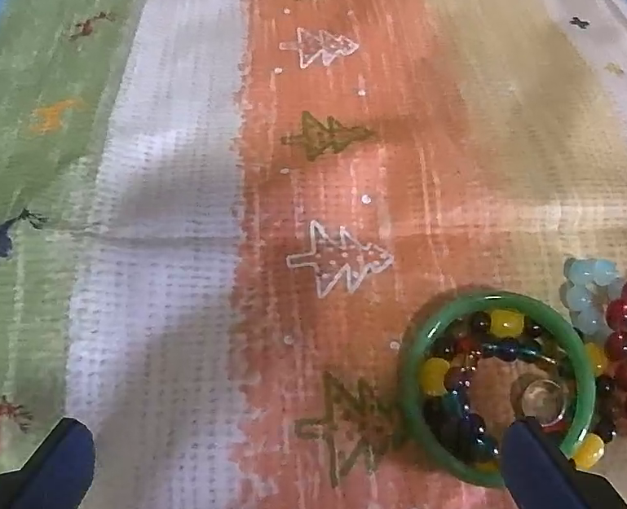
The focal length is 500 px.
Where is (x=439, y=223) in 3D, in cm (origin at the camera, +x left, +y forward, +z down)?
(-5.3, 20.8, -1.3)

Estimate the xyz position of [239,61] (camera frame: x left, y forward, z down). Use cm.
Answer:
(3.9, 25.2, -10.4)

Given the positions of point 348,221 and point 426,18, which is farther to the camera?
point 426,18

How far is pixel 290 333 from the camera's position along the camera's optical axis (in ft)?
0.59

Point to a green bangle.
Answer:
[494,390]

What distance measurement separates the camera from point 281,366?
0.17m

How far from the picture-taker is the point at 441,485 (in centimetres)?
15.5

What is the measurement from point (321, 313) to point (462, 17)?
0.22m

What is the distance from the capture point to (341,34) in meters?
0.27

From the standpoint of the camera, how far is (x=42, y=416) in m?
0.16

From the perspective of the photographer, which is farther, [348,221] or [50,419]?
[348,221]

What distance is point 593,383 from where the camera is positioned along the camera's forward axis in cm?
16.3

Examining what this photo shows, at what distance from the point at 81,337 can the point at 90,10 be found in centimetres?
23.1

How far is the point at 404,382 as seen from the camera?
17.1 cm

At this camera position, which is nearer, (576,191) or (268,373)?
(268,373)

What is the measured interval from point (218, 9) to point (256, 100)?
88mm

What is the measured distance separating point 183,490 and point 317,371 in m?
0.06

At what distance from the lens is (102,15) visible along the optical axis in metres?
0.28
